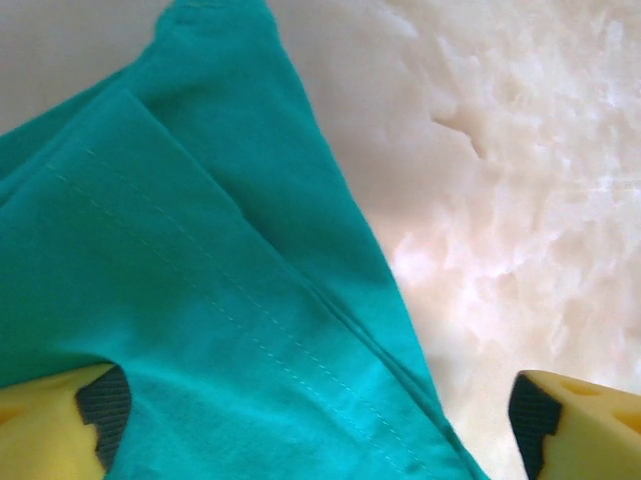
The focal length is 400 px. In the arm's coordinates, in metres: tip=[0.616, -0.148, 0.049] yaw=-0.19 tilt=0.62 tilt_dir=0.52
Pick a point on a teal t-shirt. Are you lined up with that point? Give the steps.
Teal t-shirt: pixel (200, 300)
Going straight down, the gripper lands at: (280, 358)
Gap right in the picture ≈ -0.022 m
Gap up in the picture ≈ 0.018 m
Picture right, in the arm's axes = (cos(yaw), sin(yaw)) = (cos(-0.19), sin(-0.19)) = (0.982, -0.189)
Picture up, in the arm's axes = (-sin(yaw), cos(yaw)) = (0.189, 0.982)
Move = gap right × picture right + gap up × picture up = -0.022 × (0.982, -0.189) + 0.018 × (0.189, 0.982) = (-0.018, 0.022) m
New position = tip + move = (0.616, -0.148) + (-0.018, 0.022) = (0.598, -0.126) m
Distance to move = √((-0.018)² + 0.022²) = 0.028 m
Lined up (within 0.02 m)? 0.028 ≥ 0.02, so no
